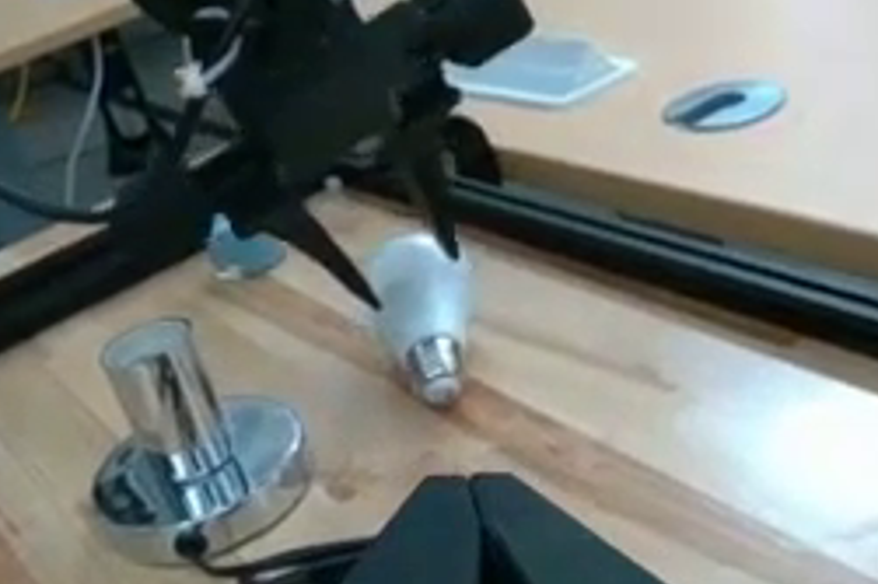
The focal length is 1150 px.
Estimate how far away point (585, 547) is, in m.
0.088
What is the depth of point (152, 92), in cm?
358.3
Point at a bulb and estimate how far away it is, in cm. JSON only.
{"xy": [418, 281], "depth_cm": 54.1}
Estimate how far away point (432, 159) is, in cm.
48.5
